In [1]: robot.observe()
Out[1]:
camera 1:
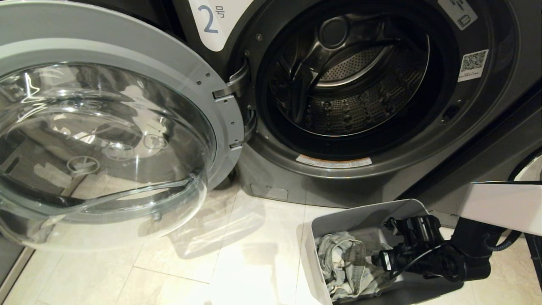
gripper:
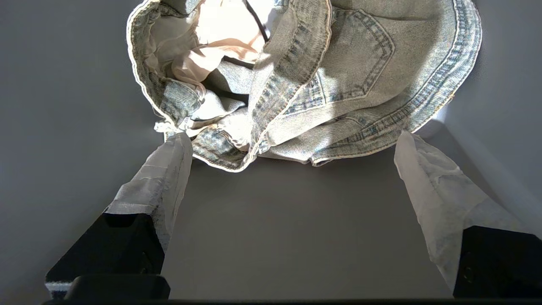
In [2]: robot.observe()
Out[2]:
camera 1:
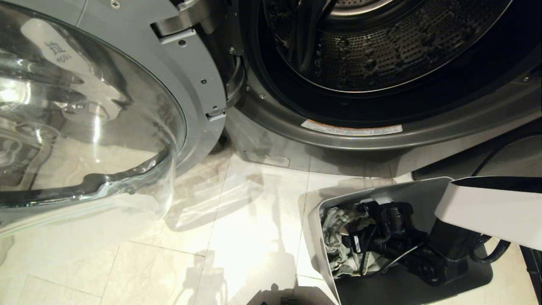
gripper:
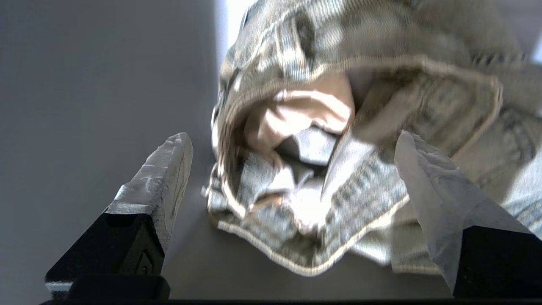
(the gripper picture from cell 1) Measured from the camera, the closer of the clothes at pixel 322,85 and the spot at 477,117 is the spot at 477,117.
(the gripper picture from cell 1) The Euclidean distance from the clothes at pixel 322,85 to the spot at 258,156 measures 0.110 m.
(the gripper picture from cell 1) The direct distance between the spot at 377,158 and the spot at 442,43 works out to 0.125 m.
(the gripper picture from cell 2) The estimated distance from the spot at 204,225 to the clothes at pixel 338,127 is 0.156 m.
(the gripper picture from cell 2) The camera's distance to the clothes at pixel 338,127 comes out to 0.223 m.
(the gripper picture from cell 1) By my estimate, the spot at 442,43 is 0.249 m from the camera.
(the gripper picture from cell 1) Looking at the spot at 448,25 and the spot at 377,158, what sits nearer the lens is the spot at 448,25.
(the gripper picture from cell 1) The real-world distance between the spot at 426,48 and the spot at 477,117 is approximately 0.078 m.
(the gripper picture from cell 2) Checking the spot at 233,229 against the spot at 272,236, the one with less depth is the spot at 272,236.
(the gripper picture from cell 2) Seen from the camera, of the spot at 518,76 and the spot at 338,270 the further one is the spot at 338,270.
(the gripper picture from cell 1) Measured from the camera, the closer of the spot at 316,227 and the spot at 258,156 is the spot at 316,227.
